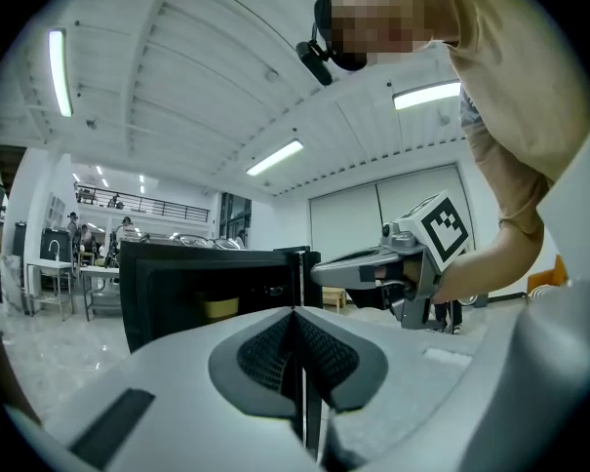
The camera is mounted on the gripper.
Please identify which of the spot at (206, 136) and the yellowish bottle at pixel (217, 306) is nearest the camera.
The yellowish bottle at pixel (217, 306) is in front.

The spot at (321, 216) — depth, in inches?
Approximately 148.9 in.

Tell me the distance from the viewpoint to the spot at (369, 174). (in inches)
That's 113.1 in.

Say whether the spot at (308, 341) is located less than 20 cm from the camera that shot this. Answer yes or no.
yes

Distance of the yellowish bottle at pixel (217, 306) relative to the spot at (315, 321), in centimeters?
38.0 cm or so.

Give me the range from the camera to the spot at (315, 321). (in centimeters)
It's 8.2 cm away.

